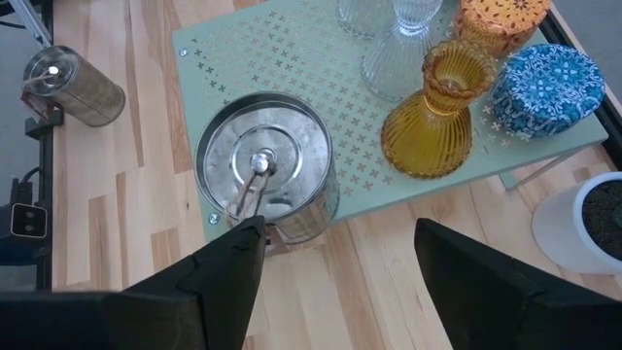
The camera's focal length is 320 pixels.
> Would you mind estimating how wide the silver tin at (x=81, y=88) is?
Approximately 67 mm.
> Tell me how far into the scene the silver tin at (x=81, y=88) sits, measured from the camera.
Approximately 406 mm.
